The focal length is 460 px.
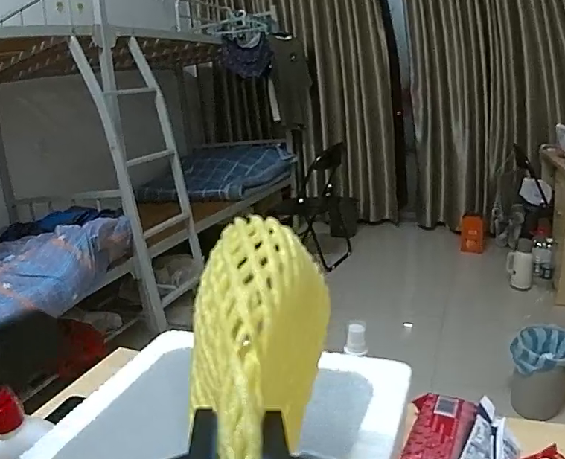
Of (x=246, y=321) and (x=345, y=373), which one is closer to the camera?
(x=246, y=321)

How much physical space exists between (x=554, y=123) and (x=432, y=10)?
3.902 ft

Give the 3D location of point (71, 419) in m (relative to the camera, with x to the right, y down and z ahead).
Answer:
(-0.118, 0.104, 0.219)

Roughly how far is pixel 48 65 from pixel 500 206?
9.645ft

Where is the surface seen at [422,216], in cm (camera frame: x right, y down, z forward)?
(109.5, -12.2, 347.5)

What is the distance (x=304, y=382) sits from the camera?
0.11 meters

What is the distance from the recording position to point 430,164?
333.8cm

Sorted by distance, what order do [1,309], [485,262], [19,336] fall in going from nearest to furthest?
1. [19,336]
2. [1,309]
3. [485,262]

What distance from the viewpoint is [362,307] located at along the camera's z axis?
2.28 m

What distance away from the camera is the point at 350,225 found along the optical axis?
3367 mm

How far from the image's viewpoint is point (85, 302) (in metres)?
2.13

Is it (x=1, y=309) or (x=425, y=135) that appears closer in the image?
(x=1, y=309)

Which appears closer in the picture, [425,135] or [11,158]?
[11,158]

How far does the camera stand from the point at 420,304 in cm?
227.1

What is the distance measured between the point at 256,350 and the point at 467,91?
3390 mm

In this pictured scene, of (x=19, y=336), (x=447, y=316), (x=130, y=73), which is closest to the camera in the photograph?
(x=19, y=336)

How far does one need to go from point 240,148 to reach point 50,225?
1.94 meters

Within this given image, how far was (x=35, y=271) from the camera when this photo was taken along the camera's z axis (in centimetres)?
132.7

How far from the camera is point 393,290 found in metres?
2.45

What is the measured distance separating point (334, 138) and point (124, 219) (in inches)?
87.85

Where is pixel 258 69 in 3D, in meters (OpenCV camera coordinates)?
(-0.130, -1.010, 2.747)

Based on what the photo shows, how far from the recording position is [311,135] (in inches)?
144.29

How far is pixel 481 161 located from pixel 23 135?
310.9cm
